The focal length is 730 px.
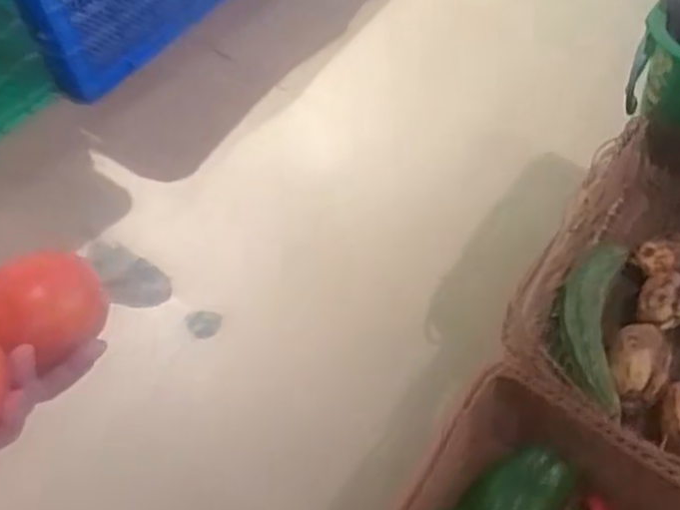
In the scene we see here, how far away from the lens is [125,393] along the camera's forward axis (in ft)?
5.314

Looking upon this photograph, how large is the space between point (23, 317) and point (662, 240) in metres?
0.685

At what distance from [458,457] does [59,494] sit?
113.8 centimetres

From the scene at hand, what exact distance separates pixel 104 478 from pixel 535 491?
1180 millimetres

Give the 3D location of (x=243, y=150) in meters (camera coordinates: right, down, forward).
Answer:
(-0.232, -0.260, 1.815)

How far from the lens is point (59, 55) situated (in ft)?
5.832

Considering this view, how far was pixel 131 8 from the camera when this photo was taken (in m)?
1.864

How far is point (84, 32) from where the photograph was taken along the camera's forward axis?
1786mm

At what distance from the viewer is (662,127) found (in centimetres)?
86.7

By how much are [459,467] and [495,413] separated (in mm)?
68

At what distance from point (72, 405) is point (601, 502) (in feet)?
4.023

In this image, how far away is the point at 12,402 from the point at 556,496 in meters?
0.485

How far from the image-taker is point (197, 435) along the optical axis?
1.636 m

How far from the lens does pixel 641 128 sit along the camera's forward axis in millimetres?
829

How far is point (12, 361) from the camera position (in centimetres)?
40.9

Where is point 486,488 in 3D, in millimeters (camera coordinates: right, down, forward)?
(140, 219, 690)

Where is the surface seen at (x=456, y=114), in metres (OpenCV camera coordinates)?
(0.326, -0.388, 1.974)

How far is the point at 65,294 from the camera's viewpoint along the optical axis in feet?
1.481
